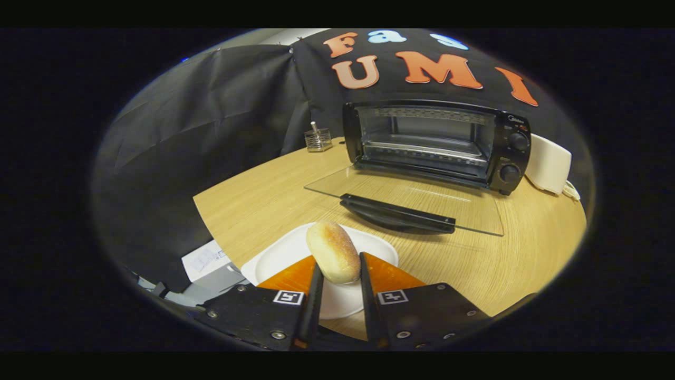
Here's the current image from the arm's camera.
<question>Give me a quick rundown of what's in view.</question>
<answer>A two-fingered gripper is at a bread roll over a white plate or tray on a light wooden table. Behind it is a toaster oven with its glass door folded down, and a small clear container sits off to the left. Dark fabric covers the background, with colorful letters on it.</answer>
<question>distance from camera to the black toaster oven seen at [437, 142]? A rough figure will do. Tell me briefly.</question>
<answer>About 357 millimetres from the camera.</answer>
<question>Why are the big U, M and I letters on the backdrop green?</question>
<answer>They're not green, they're orange-red.</answer>
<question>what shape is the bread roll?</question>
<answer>It's a rounded, elongated oval.</answer>
